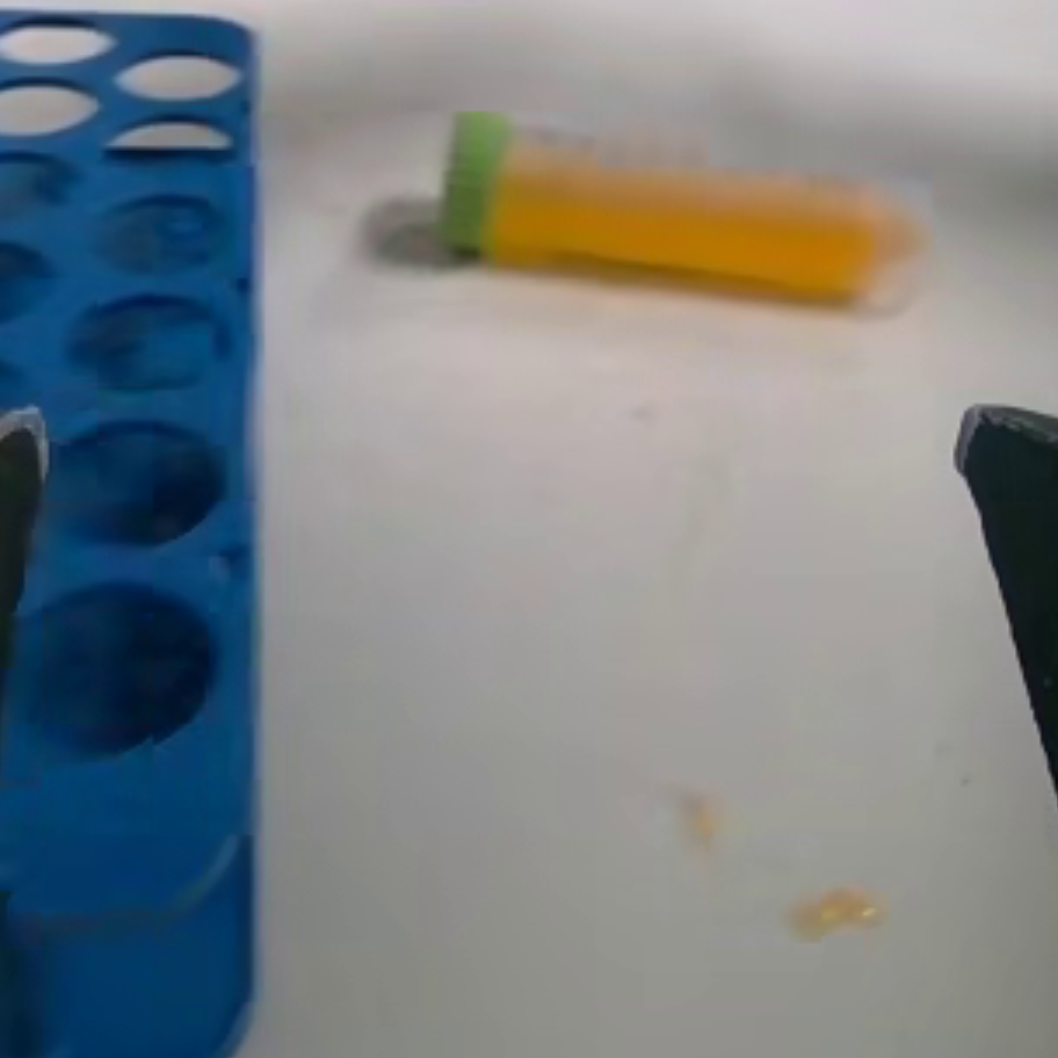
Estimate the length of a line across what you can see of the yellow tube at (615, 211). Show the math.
Real size ≈ 10.8 cm
Edge pixels: (448, 179), (892, 266)
Size in the image = √((892 − 448)² + (266 − 179)²) = 452 px
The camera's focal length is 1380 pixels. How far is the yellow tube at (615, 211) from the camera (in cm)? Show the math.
Distance = focal length × real size ÷ size in the image = 1380 × 10.8 ÷ 452 = 33.0 cm
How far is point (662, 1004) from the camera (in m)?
0.181
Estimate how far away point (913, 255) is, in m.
0.339
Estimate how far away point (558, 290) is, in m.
0.320
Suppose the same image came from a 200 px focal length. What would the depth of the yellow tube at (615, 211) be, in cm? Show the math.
Distance = focal length × real size ÷ size in the image = 200 × 10.8 ÷ 452 = 4.8 cm
